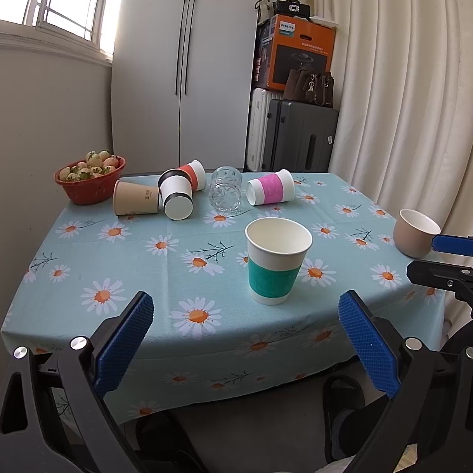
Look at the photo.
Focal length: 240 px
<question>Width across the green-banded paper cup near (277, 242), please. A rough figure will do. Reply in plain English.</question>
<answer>The breadth of the green-banded paper cup near (277, 242) is about 0.06 metres.</answer>
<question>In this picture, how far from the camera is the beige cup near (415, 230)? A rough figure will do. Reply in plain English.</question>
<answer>From the viewpoint of this photo, the beige cup near (415, 230) is 0.36 metres away.</answer>
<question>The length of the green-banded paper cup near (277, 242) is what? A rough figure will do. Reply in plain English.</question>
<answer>Along its longest axis, the green-banded paper cup near (277, 242) measures 0.10 metres.</answer>
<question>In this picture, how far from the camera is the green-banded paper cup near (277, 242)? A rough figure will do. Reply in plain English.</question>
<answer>The camera is separated from the green-banded paper cup near (277, 242) by 0.30 metres.</answer>
